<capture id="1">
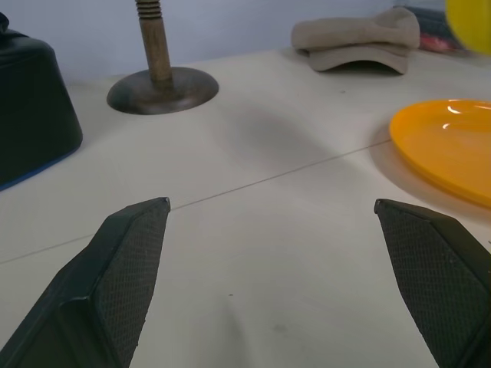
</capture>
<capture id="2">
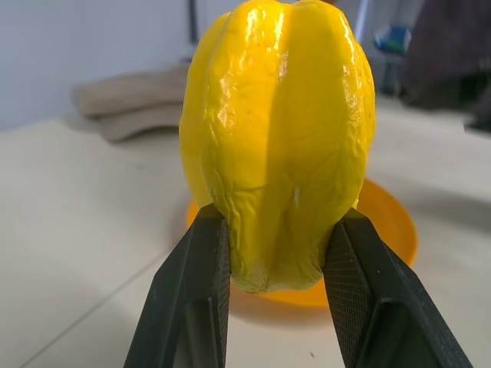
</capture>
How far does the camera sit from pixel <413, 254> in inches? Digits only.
9.5
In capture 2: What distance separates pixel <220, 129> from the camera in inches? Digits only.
2.8
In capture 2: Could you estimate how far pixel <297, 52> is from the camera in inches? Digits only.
3.0
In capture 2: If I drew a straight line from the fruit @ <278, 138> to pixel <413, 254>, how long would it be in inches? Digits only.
8.6
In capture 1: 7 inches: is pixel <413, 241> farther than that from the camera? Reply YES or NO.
NO
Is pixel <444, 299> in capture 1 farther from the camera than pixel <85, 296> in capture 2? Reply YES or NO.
NO
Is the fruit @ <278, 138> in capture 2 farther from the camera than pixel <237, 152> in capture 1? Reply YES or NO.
NO
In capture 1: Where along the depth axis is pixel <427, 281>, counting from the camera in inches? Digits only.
2.9
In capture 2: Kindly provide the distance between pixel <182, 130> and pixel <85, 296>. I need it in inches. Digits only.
7.3
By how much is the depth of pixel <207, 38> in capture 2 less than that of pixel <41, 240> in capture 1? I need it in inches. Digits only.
5.3
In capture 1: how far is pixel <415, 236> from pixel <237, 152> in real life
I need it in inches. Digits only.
9.7
